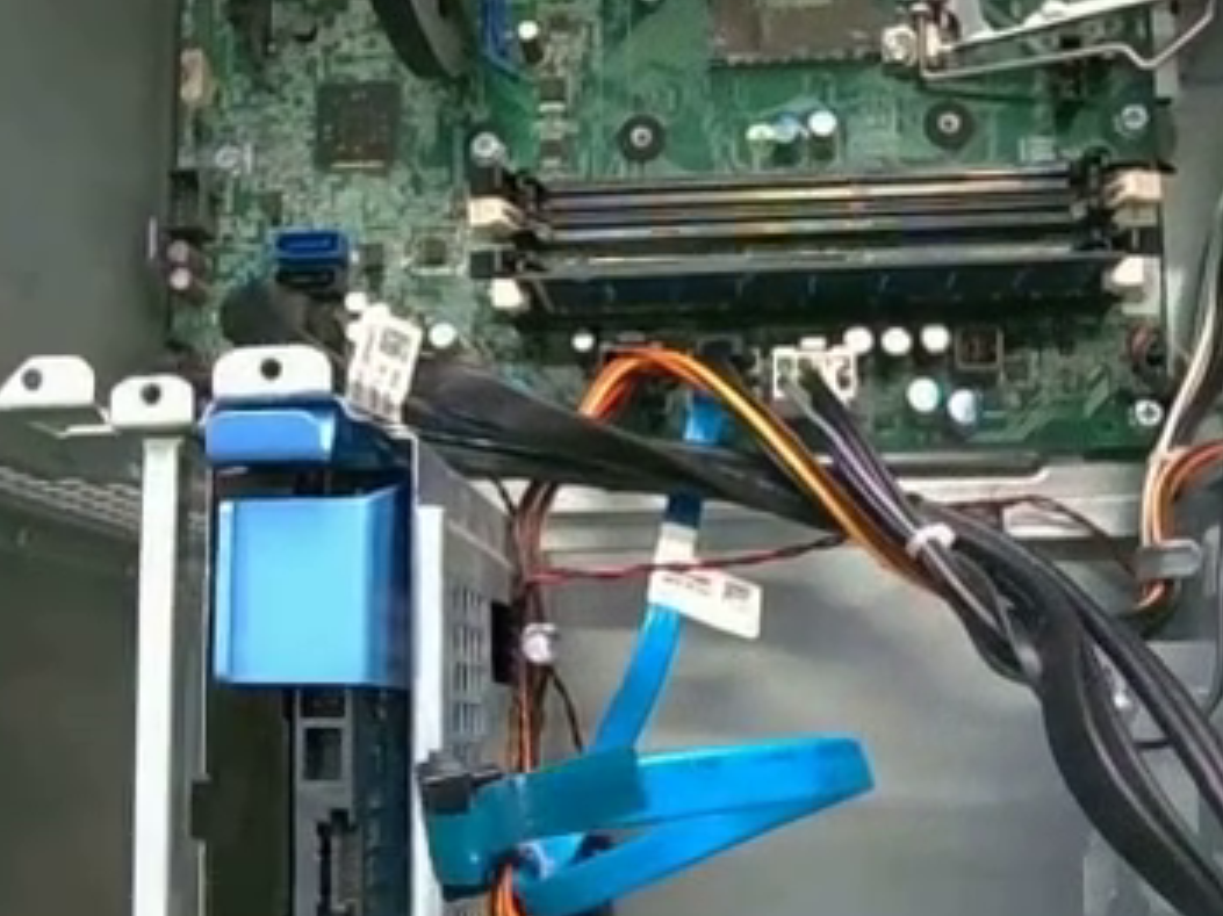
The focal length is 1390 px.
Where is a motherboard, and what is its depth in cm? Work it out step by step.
Position in the image: (566, 57)
Opposite edges: (182, 102), (1158, 102)
Size in pixels = 1158 - 182 = 976 px
Real size ≈ 24.1 cm
Distance = focal length × real size / size in pixels = 1390 × 24.1 / 976 = 34.3 cm
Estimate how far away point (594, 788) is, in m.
0.15
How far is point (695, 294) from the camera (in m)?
0.32
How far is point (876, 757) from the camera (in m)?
0.34
